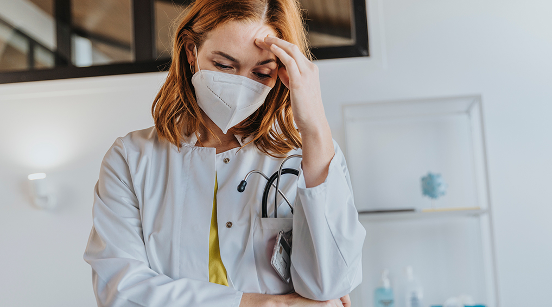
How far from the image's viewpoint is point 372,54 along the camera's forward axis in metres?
2.48

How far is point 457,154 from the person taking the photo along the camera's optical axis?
2.37 m

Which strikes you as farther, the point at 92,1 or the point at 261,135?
the point at 92,1

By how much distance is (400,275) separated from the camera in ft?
7.64

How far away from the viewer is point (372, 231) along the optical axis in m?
2.38

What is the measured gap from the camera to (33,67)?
2.79m

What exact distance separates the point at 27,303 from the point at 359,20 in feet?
7.55

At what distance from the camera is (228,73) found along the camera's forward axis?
1165 millimetres

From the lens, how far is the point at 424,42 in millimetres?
2451

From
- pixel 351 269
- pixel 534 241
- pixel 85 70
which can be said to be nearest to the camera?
pixel 351 269

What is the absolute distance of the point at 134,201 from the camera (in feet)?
3.83

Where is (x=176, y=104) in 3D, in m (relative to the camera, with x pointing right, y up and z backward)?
(-0.26, 0.13, -1.25)

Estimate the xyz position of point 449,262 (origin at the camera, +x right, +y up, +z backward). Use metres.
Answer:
(0.85, -0.53, -2.32)

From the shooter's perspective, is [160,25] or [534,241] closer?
[534,241]

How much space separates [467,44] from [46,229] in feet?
7.90

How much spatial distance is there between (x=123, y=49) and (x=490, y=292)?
2.34 meters

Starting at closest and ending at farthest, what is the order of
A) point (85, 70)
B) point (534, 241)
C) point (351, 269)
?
point (351, 269)
point (534, 241)
point (85, 70)

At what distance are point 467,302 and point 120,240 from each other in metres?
1.63

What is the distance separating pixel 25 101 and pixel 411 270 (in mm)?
2241

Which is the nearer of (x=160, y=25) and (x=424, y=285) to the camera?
(x=424, y=285)

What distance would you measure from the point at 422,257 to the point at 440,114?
719mm

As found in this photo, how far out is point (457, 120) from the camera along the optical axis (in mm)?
2396

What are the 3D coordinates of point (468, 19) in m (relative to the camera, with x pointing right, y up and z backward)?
(0.99, 0.69, -2.45)
